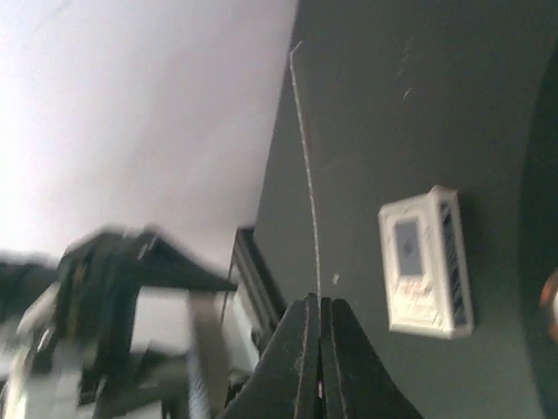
The small white box at (429, 300): how long?
roughly 9.2 centimeters
From this vantage point, how far off is the small white box at (429, 300)?
roughly 28.5 centimeters
